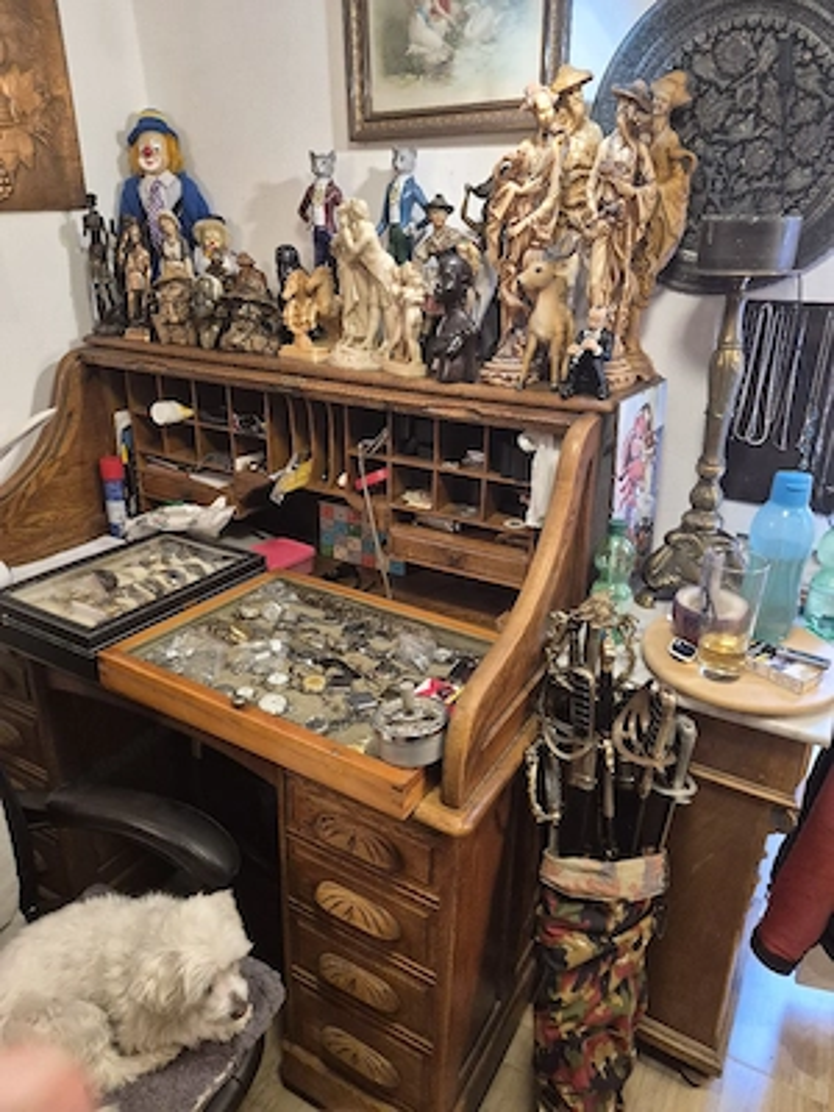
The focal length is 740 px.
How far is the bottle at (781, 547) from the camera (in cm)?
126.6
